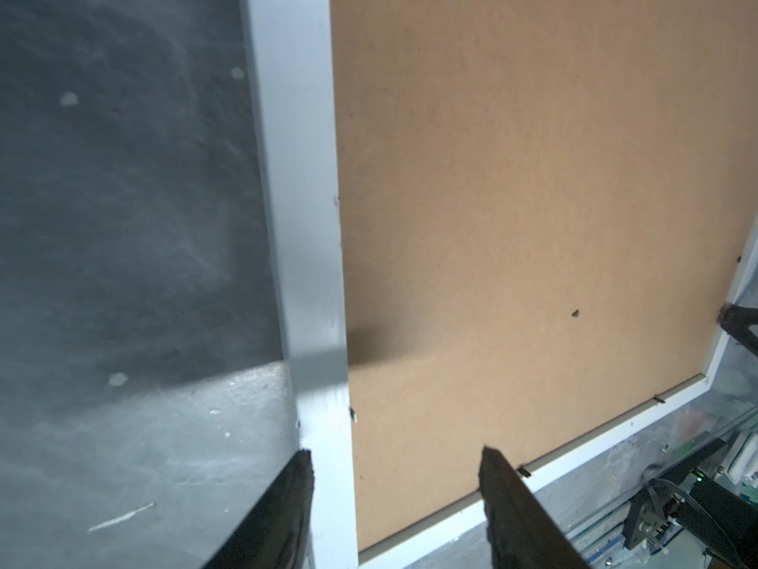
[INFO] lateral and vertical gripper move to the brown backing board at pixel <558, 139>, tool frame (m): right: 0.063, up: 0.081
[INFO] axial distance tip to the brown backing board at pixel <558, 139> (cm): 7.3
